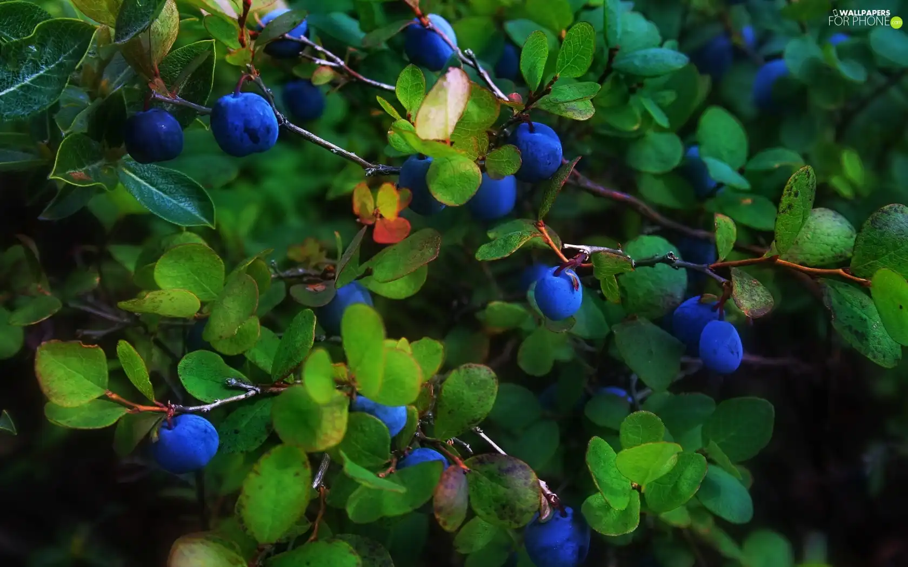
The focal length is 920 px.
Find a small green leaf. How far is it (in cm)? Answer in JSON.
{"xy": [794, 207], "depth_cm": 11.6}
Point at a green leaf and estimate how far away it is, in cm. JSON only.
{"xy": [275, 493], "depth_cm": 9.9}
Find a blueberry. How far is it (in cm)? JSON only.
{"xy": [244, 124], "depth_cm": 12.4}
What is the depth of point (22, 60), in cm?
11.2
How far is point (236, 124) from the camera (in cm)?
12.3
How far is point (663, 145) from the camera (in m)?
0.153
